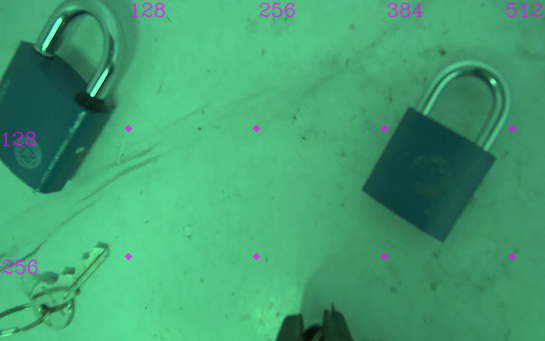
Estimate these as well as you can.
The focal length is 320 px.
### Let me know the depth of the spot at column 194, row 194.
11.4 centimeters

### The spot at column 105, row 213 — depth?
12.9 centimeters

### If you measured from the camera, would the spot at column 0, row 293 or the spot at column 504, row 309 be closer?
the spot at column 504, row 309

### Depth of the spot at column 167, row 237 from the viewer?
12.0 centimeters

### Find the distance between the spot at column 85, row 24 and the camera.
12.3 centimeters

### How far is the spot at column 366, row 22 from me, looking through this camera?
8.8 centimeters

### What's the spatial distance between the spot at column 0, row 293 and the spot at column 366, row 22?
17.7 centimeters

